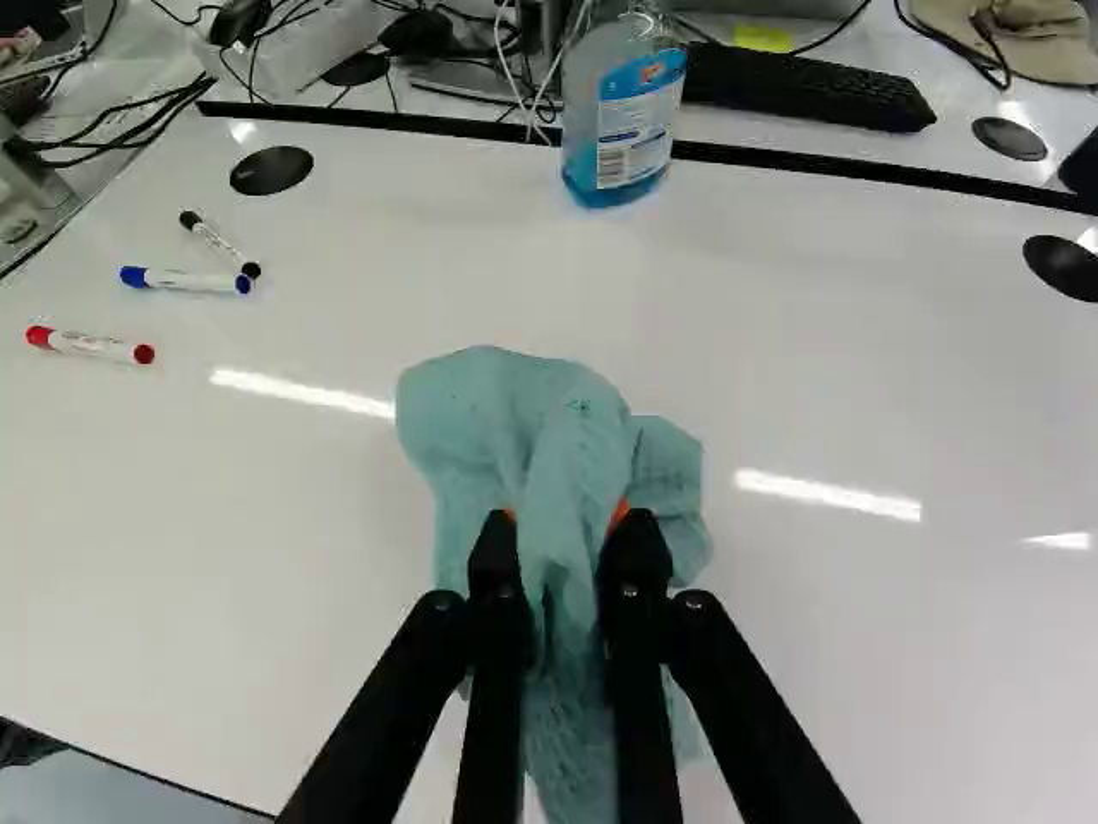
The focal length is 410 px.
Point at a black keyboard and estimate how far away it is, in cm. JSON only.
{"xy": [729, 78], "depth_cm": 46.8}
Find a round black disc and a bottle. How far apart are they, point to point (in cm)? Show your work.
Round black disc: at (271, 170), depth: about 44.4 cm
Bottle: at (623, 59), depth: about 31.3 cm
Offset across the image: about 36.7 cm
Depth offset = 44.4 - 31.3 = 13.1 cm
Straight-line distance = sqrt(offset across the image^2 + depth offset^2) = sqrt(36.7^2 + 13.1^2) = 39.0 cm
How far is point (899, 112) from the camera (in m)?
0.449
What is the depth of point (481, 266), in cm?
37.8
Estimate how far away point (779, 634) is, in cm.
23.9
